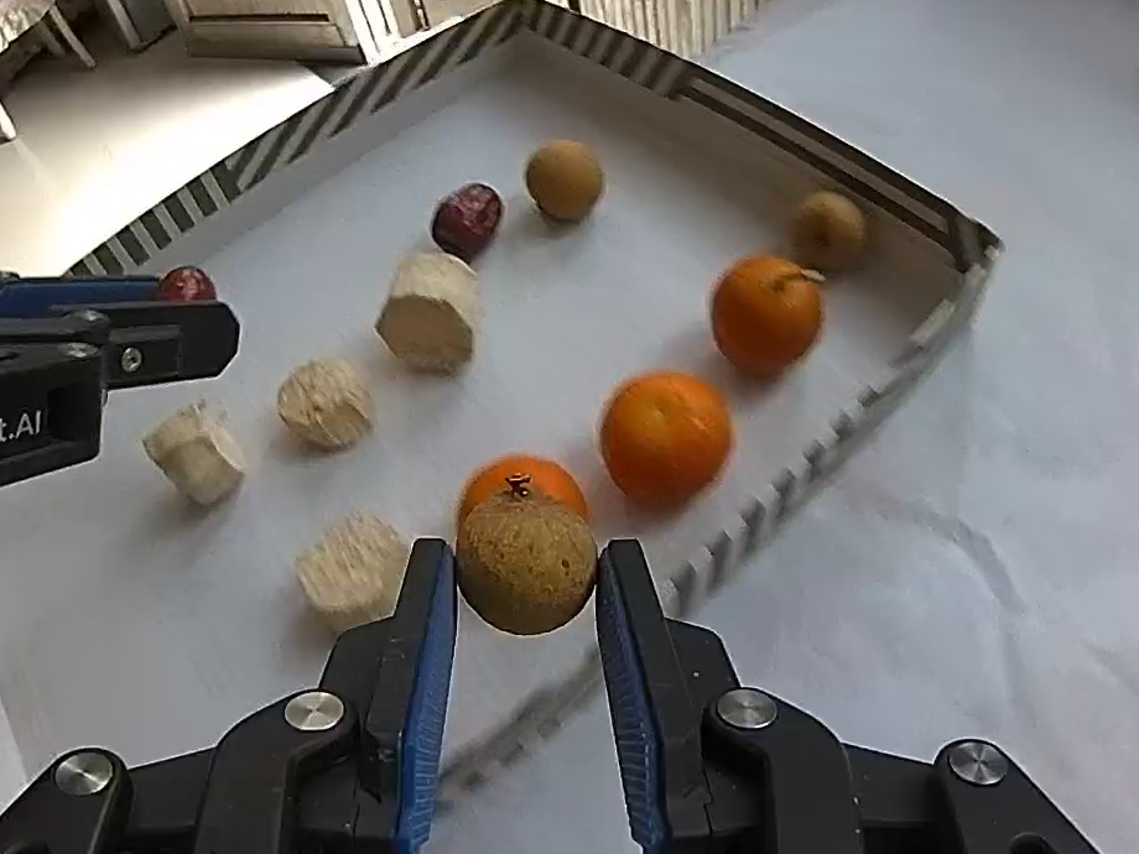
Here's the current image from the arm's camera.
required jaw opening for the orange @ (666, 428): 1.3 in
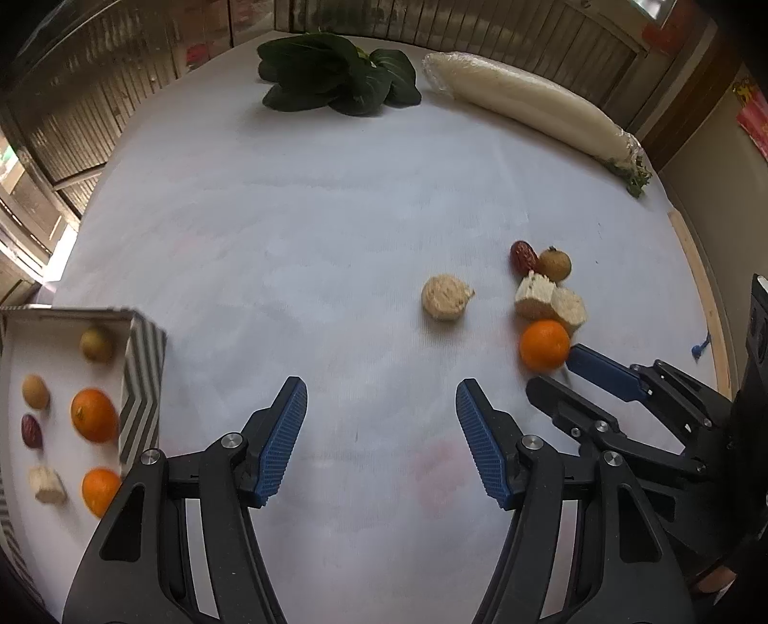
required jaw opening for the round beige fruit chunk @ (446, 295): 1.0 in
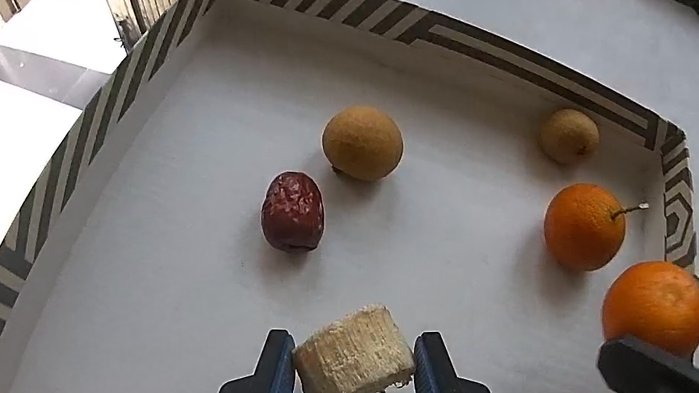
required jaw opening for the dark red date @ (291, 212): 0.8 in
